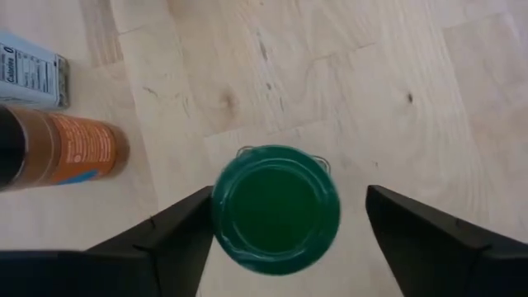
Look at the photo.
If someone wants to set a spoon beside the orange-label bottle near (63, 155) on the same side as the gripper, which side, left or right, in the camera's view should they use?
right
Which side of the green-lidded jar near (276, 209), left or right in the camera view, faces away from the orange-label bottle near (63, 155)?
right
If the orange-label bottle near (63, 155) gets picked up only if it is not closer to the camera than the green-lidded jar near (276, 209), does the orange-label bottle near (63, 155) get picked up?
yes
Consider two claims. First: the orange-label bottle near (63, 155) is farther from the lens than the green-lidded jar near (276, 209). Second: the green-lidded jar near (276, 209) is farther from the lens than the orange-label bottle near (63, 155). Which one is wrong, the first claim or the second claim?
the second claim
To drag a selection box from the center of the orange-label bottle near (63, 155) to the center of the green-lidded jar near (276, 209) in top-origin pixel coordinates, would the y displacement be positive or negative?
positive
